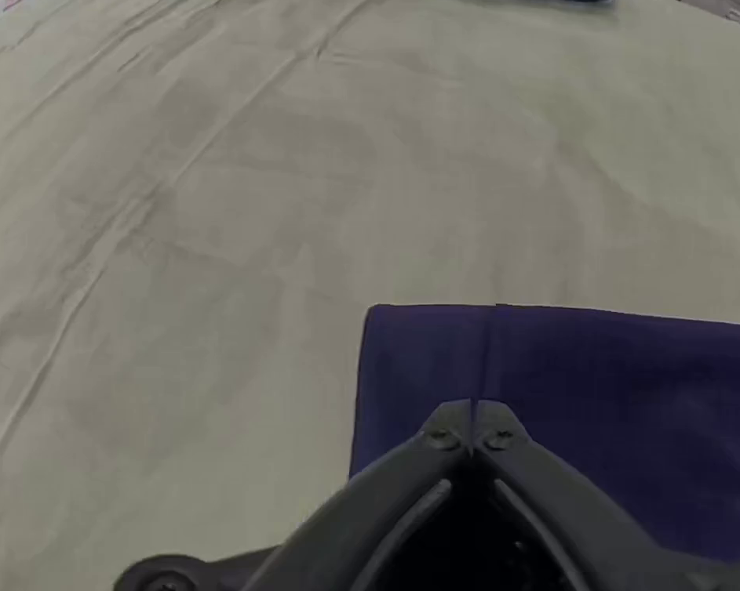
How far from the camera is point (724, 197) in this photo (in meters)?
0.242

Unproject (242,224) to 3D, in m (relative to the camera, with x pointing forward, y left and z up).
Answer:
(0.246, 0.073, 0.038)

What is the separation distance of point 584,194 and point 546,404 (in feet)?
0.524

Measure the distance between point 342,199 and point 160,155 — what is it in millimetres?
143

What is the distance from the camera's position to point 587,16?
42.8 cm

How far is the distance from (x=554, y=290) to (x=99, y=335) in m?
0.235

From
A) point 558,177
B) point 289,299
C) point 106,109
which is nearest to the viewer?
point 289,299

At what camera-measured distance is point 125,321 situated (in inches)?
8.44

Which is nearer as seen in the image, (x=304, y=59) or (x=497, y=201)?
(x=497, y=201)

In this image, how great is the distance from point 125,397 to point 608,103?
389mm

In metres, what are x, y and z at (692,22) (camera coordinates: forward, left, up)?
(0.457, -0.474, 0.409)

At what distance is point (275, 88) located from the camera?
0.327m

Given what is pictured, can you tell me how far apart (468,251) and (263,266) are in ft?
0.350

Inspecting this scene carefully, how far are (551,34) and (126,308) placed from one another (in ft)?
1.484

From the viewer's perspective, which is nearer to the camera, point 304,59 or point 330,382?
point 330,382

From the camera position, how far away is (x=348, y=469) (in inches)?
6.81

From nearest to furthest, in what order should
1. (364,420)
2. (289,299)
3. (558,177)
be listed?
(364,420)
(289,299)
(558,177)

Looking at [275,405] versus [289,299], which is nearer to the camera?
[275,405]

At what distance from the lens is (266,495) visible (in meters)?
0.168

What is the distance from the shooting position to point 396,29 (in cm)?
38.5

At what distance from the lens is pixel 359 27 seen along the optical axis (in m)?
0.388

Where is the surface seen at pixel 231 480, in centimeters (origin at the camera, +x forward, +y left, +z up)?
(17.2, 5.9, -7.6)

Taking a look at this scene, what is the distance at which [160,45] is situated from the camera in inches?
15.51
